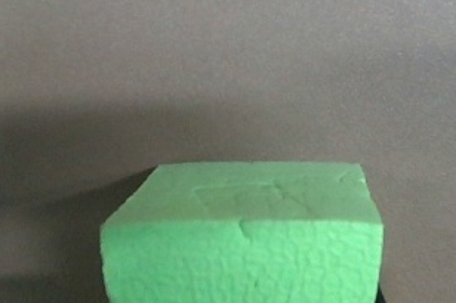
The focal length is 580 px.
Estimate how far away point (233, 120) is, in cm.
17.3
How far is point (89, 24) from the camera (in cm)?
17.0
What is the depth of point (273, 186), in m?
0.135
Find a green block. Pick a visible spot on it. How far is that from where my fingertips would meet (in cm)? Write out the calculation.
Where the fingertips would meet: pixel (254, 278), depth ~ 16.4 cm
Green block: pixel (245, 266), depth ~ 11.5 cm
Ahead = object depth - fingertip depth = 11.5 - 16.4 = -4.9 cm
Right of the fingertips ~ 0.1 cm
Down from the fingertips ~ -2.0 cm
Straight-line distance = sqrt(ahead**2 + right**2 + down**2) = sqrt((-4.9)**2 + 0.1**2 + (-2.0)**2) = 5.3 cm
